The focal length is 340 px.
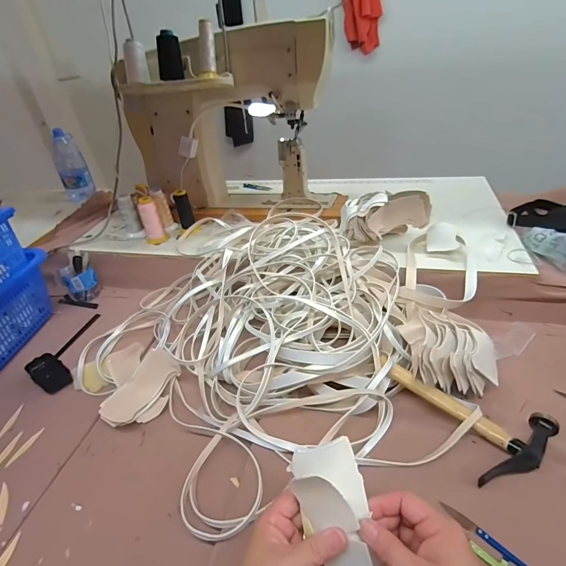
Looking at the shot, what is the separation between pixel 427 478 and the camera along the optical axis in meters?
0.447

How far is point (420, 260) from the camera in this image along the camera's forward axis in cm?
74.1

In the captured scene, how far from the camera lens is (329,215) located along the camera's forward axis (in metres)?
0.910

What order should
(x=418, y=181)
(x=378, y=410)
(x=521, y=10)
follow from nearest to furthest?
(x=378, y=410)
(x=418, y=181)
(x=521, y=10)

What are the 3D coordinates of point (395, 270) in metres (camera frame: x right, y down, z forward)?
(0.231, -0.025, 0.707)

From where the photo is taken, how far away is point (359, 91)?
1.813 m

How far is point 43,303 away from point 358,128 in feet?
5.660

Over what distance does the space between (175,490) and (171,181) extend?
0.818m

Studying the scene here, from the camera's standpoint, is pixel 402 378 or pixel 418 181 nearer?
pixel 402 378

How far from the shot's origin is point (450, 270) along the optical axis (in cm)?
70.2

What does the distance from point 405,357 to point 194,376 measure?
392 mm

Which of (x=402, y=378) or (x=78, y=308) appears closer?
(x=402, y=378)

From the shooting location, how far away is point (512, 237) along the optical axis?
0.758 meters

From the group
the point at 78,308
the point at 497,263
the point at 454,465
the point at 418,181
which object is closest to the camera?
the point at 454,465

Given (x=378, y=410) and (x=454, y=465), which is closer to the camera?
(x=454, y=465)

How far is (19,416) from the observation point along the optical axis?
63.3 cm

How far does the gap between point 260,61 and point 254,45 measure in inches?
1.29

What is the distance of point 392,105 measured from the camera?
1.787 metres

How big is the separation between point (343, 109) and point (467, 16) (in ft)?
2.110

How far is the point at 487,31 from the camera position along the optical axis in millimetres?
1480

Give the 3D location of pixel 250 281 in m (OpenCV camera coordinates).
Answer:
(-0.072, -0.002, 0.748)

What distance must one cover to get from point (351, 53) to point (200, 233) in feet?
4.665

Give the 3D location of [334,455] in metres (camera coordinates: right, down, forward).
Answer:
(0.049, 0.162, 0.324)
